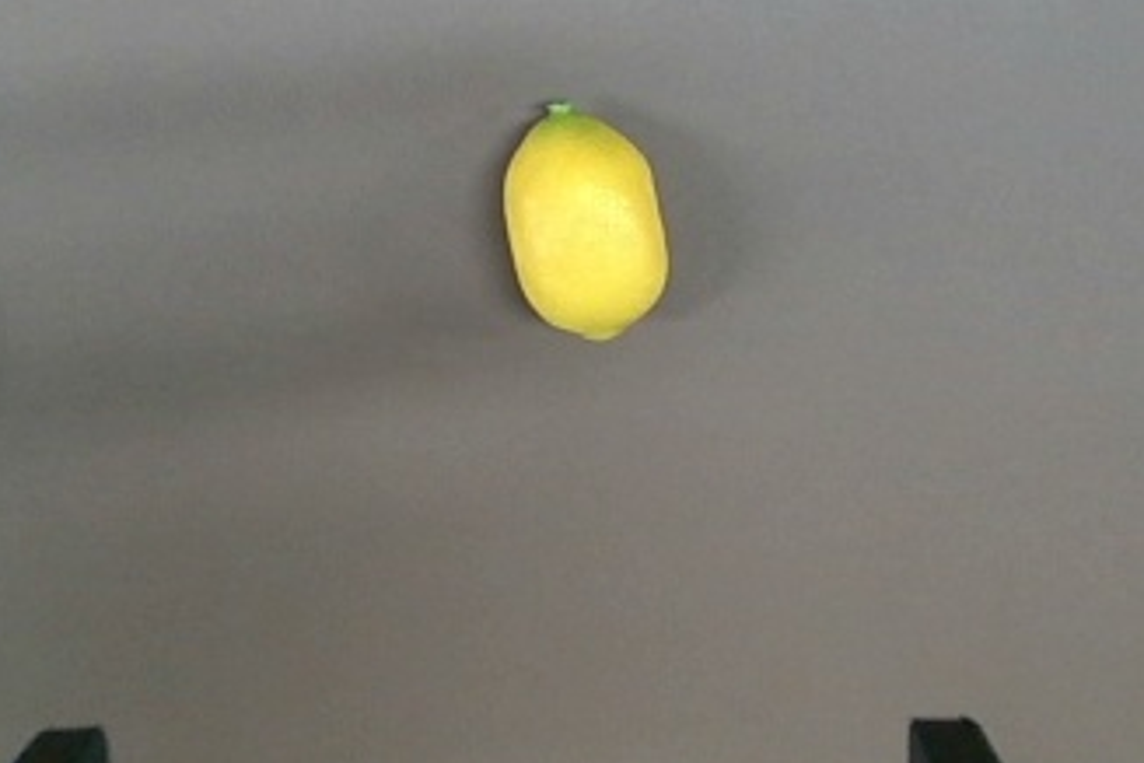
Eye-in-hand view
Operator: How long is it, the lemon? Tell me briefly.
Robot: 9 cm end to end.
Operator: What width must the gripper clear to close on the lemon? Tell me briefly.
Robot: 6 cm
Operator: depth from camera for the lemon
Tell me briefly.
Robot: About 50 cm from the camera.
